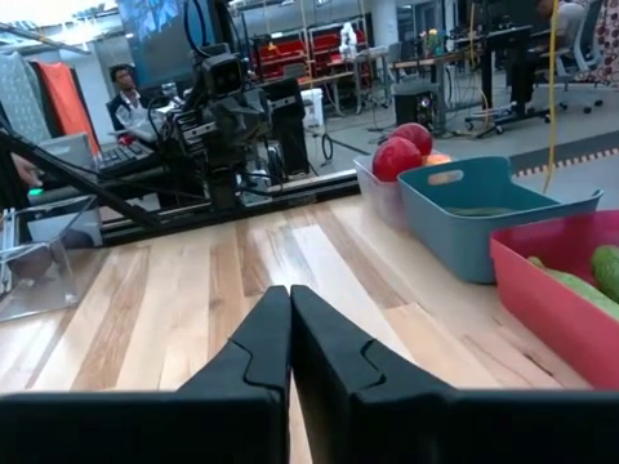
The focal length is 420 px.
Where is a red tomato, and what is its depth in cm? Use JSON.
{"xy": [396, 159], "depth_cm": 60.2}
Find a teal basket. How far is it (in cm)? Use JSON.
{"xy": [466, 201], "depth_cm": 57.4}
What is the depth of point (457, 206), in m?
0.577
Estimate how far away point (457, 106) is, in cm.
361.5
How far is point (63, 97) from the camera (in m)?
1.419
